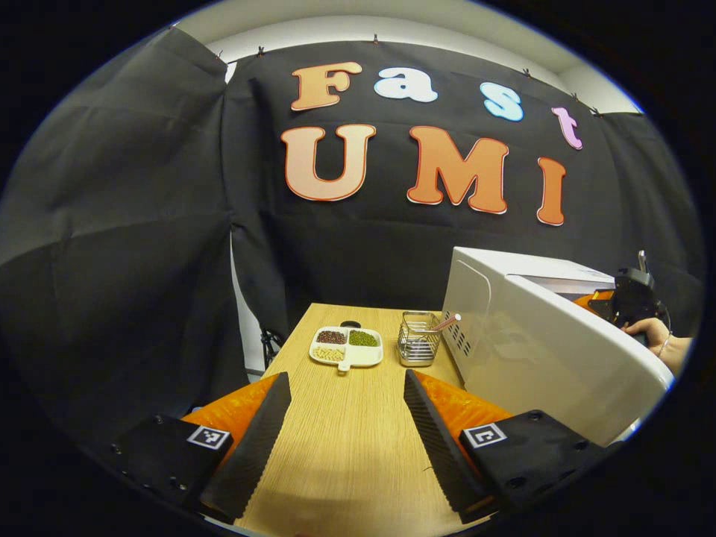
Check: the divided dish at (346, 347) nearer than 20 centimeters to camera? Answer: No.
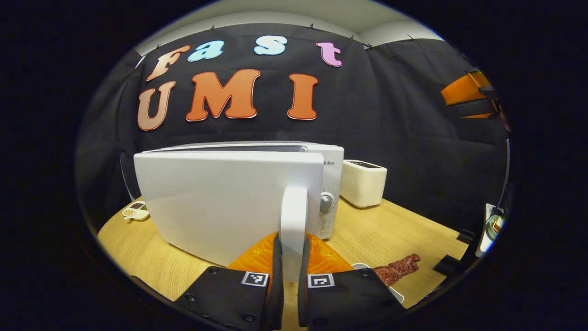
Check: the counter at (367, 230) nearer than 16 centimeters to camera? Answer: No.
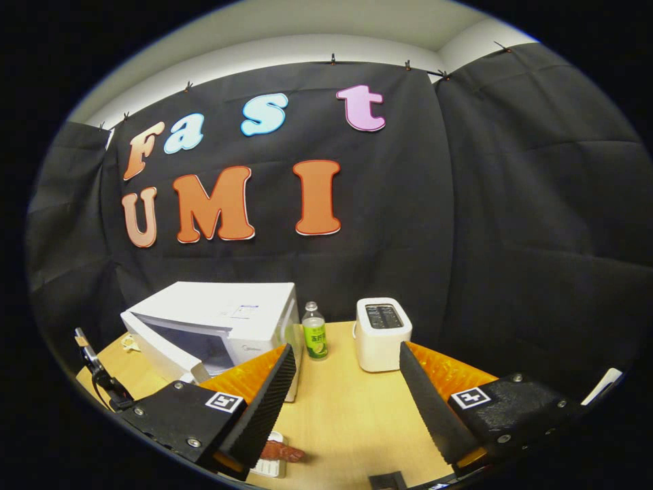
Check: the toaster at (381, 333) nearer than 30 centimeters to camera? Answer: No.
